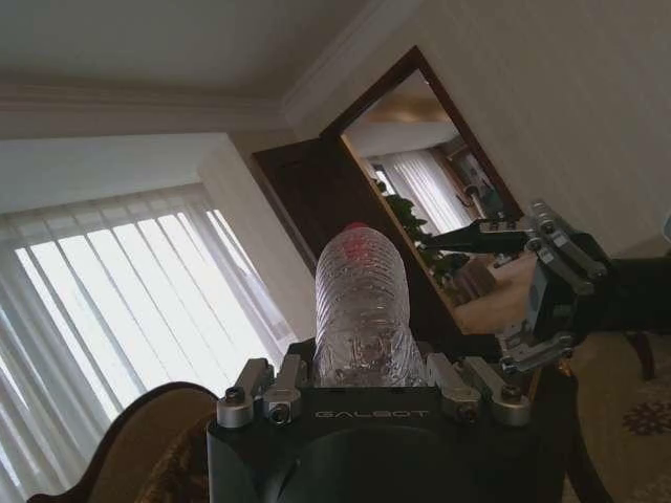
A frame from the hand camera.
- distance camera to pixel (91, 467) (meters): 1.567
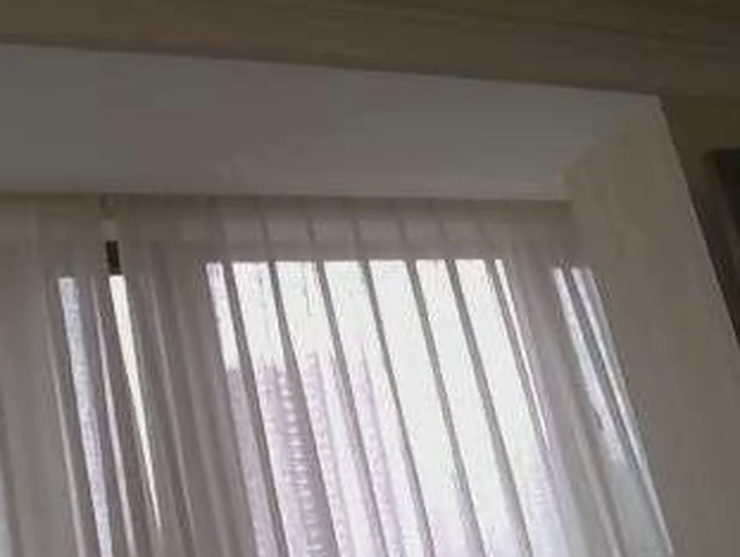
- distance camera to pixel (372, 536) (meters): 2.779
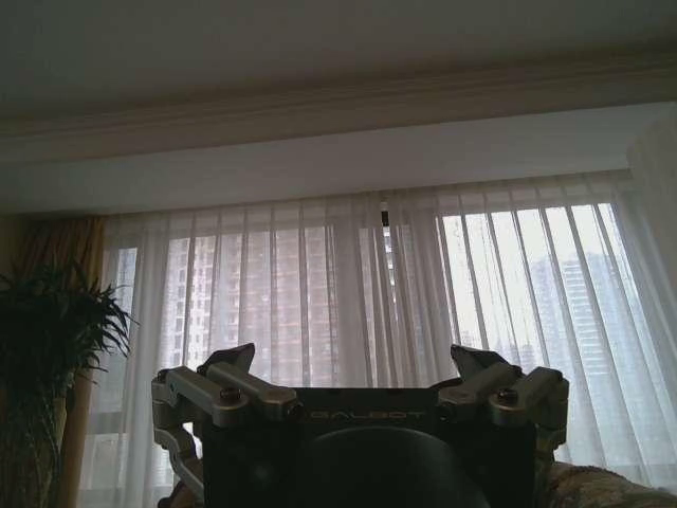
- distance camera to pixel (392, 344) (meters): 2.498
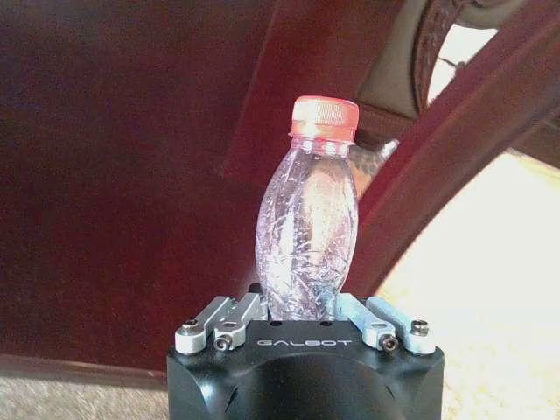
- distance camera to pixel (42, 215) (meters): 0.547
